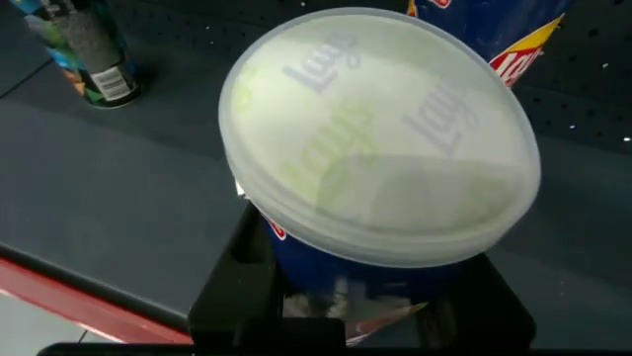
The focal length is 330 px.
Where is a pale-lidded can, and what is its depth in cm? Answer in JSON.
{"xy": [73, 25], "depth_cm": 26.5}
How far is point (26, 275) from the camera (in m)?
0.251
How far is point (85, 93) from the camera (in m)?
0.326
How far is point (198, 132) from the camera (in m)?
0.336
